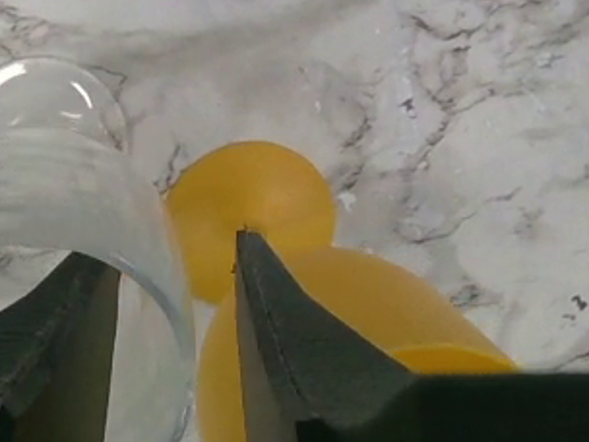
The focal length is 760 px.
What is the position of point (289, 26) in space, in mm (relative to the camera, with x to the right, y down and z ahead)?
(-2, -77, 295)

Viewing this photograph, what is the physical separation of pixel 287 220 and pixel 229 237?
26 mm

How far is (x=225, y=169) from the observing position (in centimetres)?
31.0

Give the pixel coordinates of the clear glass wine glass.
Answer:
(22, 231)

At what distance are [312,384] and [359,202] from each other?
0.256 metres

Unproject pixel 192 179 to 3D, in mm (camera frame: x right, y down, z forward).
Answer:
(-42, -17, 308)

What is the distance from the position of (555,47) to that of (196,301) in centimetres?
18.7

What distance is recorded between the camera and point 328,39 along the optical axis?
0.301 meters

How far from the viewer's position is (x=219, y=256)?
0.323 metres

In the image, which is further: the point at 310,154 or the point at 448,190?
the point at 448,190

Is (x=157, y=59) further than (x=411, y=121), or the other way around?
(x=411, y=121)

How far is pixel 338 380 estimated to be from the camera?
80mm

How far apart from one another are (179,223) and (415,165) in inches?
4.09

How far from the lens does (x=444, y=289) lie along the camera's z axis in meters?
0.359

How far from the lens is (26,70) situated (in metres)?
0.275

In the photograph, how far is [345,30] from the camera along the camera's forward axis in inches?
11.87

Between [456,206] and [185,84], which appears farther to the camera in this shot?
[456,206]

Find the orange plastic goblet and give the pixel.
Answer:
(384, 303)

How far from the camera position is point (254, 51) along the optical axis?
0.295 metres
